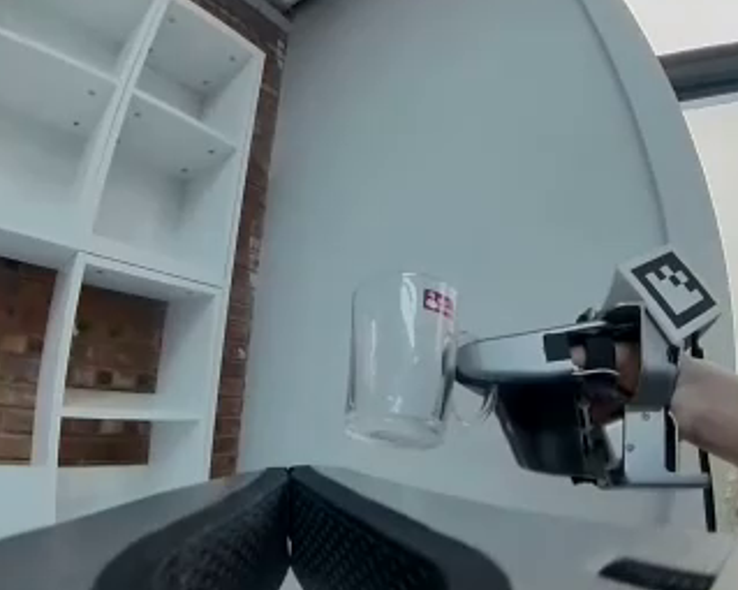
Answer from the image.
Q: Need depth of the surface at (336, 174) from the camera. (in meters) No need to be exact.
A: 1.02 meters
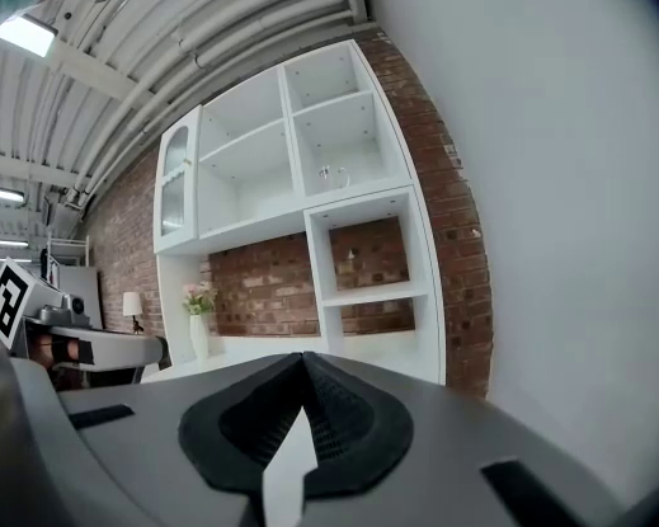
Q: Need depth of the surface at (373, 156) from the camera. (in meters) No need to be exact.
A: 0.70 meters
